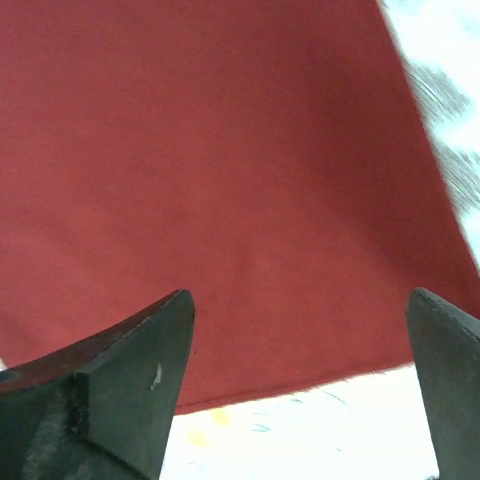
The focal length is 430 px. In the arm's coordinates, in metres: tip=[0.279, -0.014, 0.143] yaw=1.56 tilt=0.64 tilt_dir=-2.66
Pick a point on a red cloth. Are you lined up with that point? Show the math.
Red cloth: at (143, 149)
Spot straight below the gripper: (373, 209)
Error right in the picture: about -0.167 m
Error up in the picture: about 0.033 m
Picture right, in the arm's axes = (cos(yaw), sin(yaw)) = (cos(1.56), sin(1.56)) = (0.011, 1.000)
Picture up, in the arm's axes = (-sin(yaw), cos(yaw)) = (-1.000, 0.011)
Move = error right * picture right + error up * picture up = -0.167 * (0.011, 1.000) + 0.033 * (-1.000, 0.011) = (-0.035, -0.167) m
Target = tip + move = (0.279, -0.014) + (-0.035, -0.167) = (0.244, -0.181) m
Length of the move = sqrt((-0.035)^2 + (-0.167)^2) = 0.171 m
Lined up (within 0.02 m)? 0.171 >= 0.02, so no
